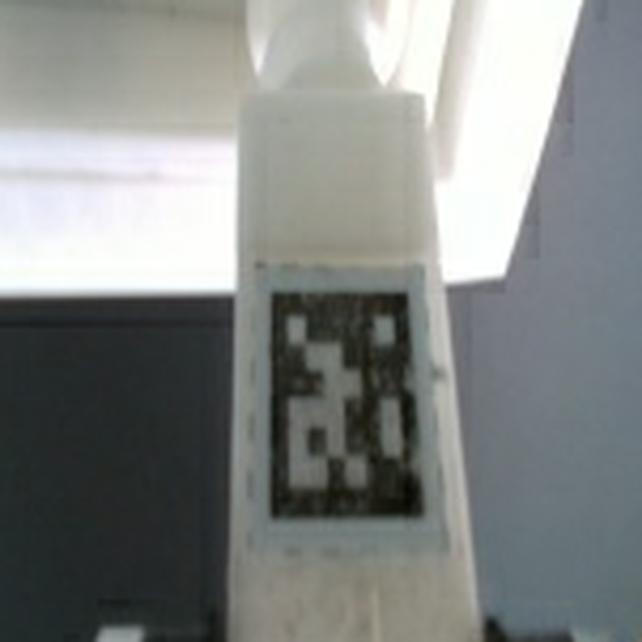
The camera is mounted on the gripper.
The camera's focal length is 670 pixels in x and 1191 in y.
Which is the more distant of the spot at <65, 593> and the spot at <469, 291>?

the spot at <65, 593>

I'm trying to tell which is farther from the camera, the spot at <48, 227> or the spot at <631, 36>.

the spot at <631, 36>

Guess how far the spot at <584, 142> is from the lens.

around 19.8 cm

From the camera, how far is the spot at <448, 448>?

around 8.1 cm

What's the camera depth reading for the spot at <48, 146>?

around 14.3 cm

